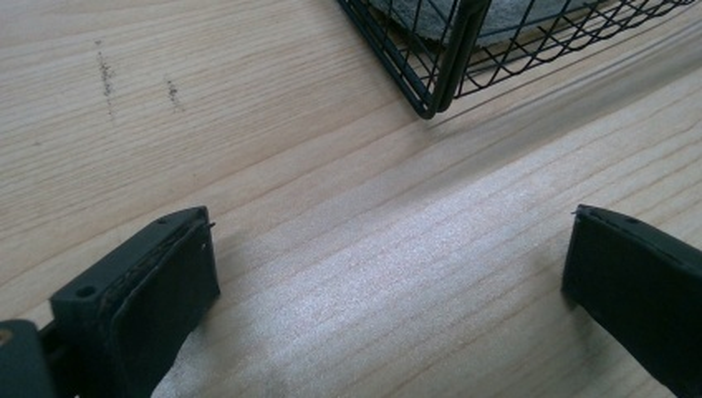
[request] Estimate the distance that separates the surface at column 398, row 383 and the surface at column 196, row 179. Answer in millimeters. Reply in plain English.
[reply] The estimated distance from the surface at column 196, row 179 to the surface at column 398, row 383 is 81 millimeters.
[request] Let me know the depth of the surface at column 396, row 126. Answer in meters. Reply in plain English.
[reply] From where the picture was taken, the surface at column 396, row 126 is about 0.118 meters away.
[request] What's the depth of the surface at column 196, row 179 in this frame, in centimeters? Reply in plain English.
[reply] Along the camera's viewing axis, the surface at column 196, row 179 is 11.0 centimeters out.
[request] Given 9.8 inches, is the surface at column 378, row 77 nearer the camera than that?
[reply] Yep
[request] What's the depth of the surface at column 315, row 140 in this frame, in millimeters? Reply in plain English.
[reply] The camera sees the surface at column 315, row 140 at a depth of 116 millimeters.
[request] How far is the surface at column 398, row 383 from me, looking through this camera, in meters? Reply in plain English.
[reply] Measured from the camera, the surface at column 398, row 383 is 0.086 meters away.
